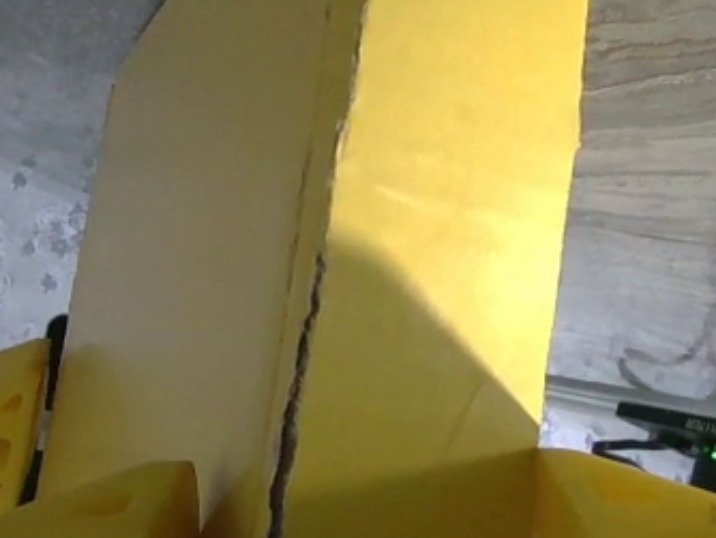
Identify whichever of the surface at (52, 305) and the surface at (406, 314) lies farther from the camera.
surface at (52, 305)
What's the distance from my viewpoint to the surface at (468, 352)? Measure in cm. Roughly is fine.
9
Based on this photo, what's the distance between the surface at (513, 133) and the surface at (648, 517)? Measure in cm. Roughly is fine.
4
